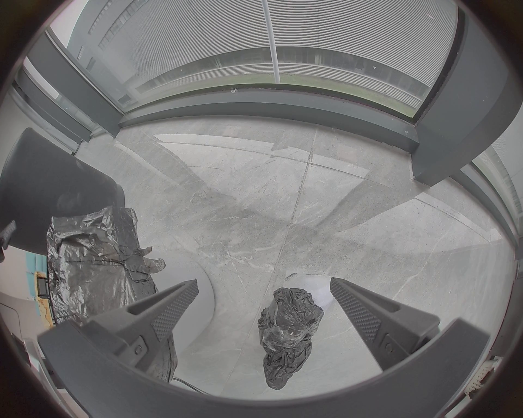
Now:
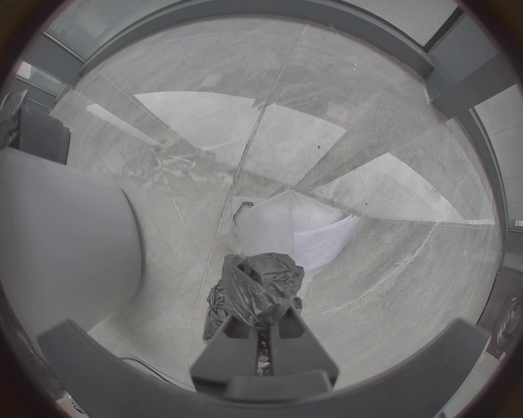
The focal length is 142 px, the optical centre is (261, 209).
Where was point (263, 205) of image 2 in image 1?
[290, 283]
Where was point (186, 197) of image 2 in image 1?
[247, 275]
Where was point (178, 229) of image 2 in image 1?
[241, 292]
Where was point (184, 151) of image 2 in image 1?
[244, 249]
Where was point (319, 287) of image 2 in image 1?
[320, 324]
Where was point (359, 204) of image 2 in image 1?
[343, 279]
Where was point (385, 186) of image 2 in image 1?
[360, 266]
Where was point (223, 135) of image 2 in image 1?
[267, 242]
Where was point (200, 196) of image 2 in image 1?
[255, 275]
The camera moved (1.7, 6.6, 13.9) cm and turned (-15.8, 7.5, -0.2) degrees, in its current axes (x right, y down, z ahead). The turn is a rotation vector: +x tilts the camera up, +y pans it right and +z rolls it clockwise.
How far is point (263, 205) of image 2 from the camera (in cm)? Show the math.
Same point in image 1: (290, 283)
Lens distortion: too large to triangulate
Depth by eye ≈ 12.6 cm
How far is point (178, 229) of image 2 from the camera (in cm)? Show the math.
Same point in image 1: (241, 292)
Lens distortion: too large to triangulate
Depth by eye ≈ 14.0 cm
